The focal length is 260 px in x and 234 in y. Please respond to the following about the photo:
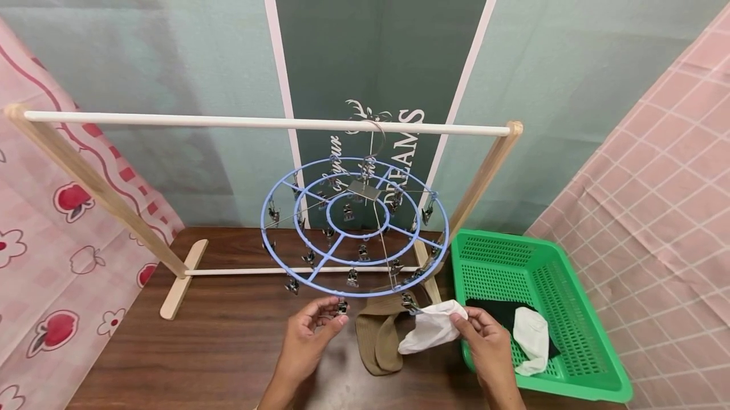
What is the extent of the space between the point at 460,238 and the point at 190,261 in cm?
67.5

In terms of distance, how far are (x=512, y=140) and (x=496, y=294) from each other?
0.459m

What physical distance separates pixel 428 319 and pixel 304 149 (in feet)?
2.645

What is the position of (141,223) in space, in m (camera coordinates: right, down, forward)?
(-0.407, 0.037, 0.491)

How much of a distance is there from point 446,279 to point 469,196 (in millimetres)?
316

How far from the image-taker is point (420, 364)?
518 mm

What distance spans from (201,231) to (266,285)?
0.279 m

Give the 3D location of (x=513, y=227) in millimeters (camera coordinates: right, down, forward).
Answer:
(454, 71, 773)

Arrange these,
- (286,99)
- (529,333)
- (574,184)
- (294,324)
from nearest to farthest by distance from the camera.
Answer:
(294,324) < (286,99) < (529,333) < (574,184)

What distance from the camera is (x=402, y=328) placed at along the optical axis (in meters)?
0.575

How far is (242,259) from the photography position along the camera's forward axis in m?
0.668

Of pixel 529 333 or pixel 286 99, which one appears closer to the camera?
pixel 286 99

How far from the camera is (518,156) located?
1.949 feet

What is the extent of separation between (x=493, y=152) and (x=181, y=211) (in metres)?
0.750

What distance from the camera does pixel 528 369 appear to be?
0.476m

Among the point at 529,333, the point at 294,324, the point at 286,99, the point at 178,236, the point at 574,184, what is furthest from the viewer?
the point at 178,236

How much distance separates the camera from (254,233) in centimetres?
74.0

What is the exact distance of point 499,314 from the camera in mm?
571

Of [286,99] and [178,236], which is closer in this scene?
[286,99]

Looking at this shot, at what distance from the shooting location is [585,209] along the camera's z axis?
0.603 meters

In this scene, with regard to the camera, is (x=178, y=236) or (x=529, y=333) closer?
(x=529, y=333)

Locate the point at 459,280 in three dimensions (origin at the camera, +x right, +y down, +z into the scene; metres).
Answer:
(0.214, 0.178, 0.560)

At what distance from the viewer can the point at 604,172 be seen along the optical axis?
559 mm
